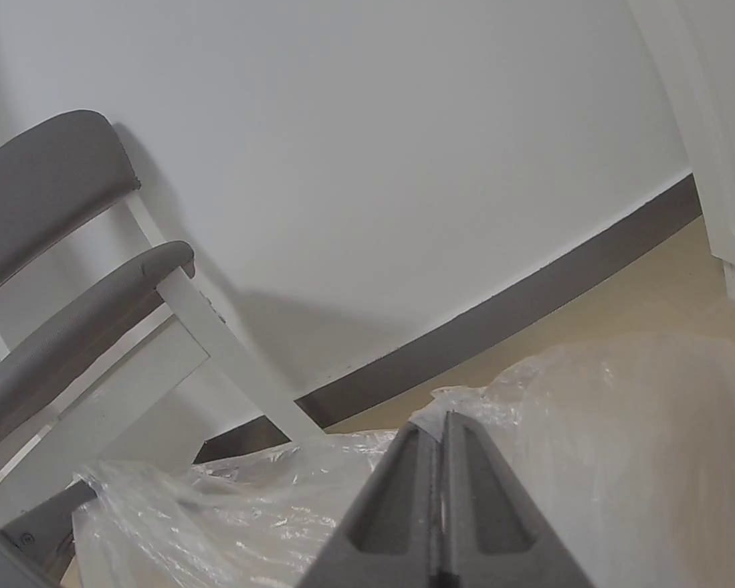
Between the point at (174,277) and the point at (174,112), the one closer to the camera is the point at (174,277).
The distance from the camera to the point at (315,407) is 72.6 centimetres.
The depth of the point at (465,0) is 38.4 centimetres.
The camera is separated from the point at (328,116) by 48.8 centimetres.
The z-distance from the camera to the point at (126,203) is 55.7 centimetres.
